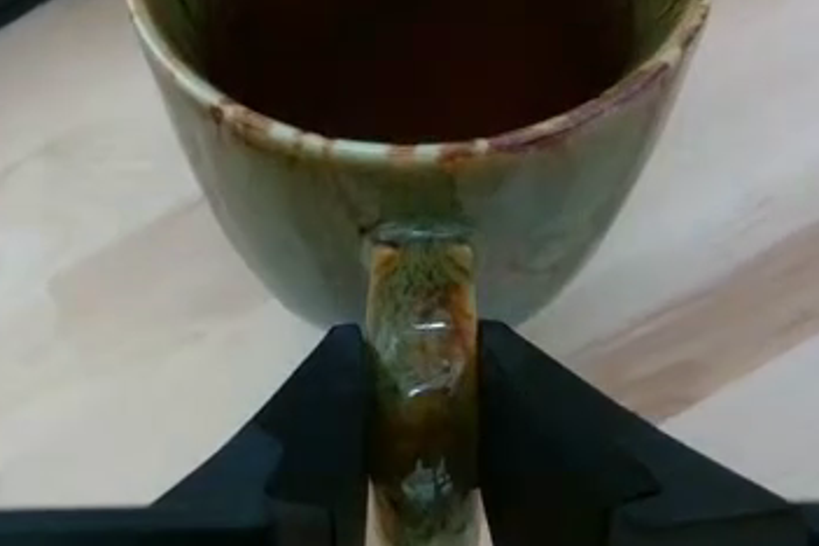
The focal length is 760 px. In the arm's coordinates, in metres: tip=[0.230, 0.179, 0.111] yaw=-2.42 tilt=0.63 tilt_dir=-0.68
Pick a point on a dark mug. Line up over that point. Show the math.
Dark mug: at (425, 59)
Spot straight below the gripper: (416, 359)
Error right in the image: about 0.003 m
Error up in the image: about 0.067 m
Image right, in the arm's axes = (cos(yaw), sin(yaw)) = (cos(-2.42), sin(-2.42)) = (-0.751, -0.661)
Image up, in the arm's axes = (-sin(yaw), cos(yaw)) = (0.661, -0.751)
Move = error right * image right + error up * image up = 0.003 * (-0.751, -0.661) + 0.067 * (0.661, -0.751) = (0.042, -0.052) m
Goal = tip + move = (0.230, 0.179) + (0.042, -0.052) = (0.272, 0.127) m
Distance to move = sqrt(0.042^2 + (-0.052)^2) = 0.067 m
Lined up before the move (within 0.02 m)? 0.067 >= 0.02, so no
